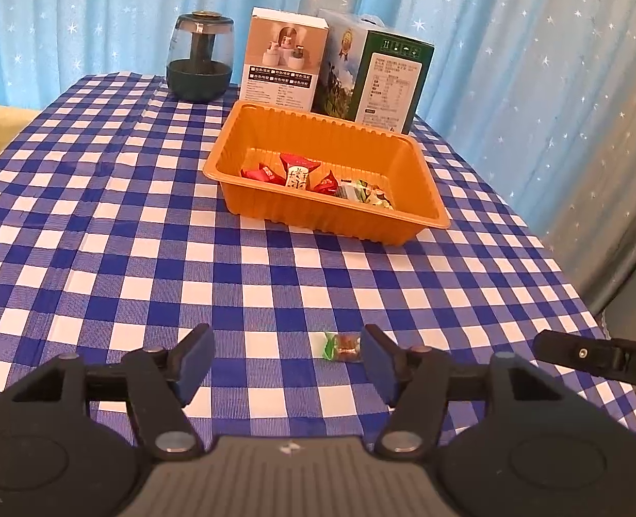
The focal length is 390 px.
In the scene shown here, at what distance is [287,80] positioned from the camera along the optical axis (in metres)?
0.621

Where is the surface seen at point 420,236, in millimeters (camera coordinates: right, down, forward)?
(134, -28, 490)

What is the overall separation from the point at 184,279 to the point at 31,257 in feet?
0.537

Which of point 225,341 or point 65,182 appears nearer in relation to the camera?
point 225,341

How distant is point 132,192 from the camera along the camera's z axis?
1.362 ft

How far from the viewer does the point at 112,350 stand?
0.269 meters

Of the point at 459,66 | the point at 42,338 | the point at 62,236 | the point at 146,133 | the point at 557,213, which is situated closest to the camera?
the point at 42,338

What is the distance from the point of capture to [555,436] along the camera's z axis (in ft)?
0.186

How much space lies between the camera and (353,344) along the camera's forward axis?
12.69 inches

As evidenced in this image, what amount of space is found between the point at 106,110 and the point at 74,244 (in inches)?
13.81

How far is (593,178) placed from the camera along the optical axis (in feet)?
3.353

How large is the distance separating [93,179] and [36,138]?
16.8 cm

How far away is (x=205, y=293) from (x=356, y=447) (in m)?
0.298

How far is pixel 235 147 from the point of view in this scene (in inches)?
18.54

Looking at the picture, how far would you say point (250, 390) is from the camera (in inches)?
11.04

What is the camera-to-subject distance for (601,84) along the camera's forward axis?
0.803 metres

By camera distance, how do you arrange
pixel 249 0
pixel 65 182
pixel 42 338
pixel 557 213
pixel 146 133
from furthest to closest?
pixel 557 213, pixel 249 0, pixel 146 133, pixel 65 182, pixel 42 338

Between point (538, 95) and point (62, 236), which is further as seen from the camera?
point (538, 95)

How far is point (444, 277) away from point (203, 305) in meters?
0.273

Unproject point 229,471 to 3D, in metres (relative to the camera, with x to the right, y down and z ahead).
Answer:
(-0.013, 0.034, 0.054)

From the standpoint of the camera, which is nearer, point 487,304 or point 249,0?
point 487,304

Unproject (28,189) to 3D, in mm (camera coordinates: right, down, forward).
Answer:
(-353, -80, 367)

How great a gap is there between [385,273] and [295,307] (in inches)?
4.62
